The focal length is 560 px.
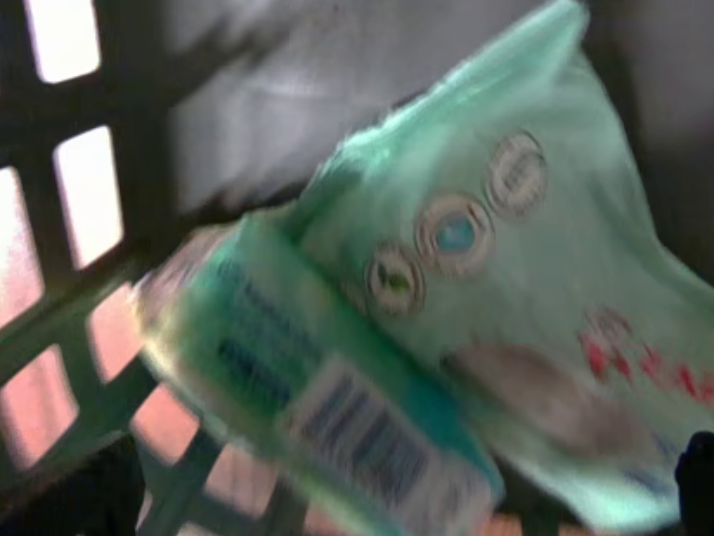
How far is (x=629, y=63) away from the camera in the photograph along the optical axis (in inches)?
4.06

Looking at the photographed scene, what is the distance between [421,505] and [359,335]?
34 millimetres

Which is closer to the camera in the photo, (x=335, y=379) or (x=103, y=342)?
(x=335, y=379)

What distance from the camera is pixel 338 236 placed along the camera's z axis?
0.341 ft

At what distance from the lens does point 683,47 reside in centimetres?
10.0

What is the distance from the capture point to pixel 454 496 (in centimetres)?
10.7

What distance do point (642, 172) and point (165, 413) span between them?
123 millimetres

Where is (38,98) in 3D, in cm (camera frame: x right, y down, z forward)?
(-5.0, -2.7, 9.2)

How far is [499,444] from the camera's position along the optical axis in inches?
4.43

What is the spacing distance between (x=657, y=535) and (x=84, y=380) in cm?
14.9

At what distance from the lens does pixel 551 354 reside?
0.349 ft

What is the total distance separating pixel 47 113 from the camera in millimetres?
94

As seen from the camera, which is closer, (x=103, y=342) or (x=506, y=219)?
(x=506, y=219)

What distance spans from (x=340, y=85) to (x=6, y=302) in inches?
2.81

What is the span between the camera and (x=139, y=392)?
13.4 cm

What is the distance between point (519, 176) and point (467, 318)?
0.091 ft

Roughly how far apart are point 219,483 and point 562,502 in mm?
92

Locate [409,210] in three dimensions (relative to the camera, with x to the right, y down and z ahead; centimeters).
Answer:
(1.0, -1.0, 10.0)

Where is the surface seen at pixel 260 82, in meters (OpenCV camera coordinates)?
(-0.019, -0.038, 0.117)

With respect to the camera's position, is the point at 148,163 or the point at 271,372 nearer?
the point at 271,372

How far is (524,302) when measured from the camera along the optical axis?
0.104 metres
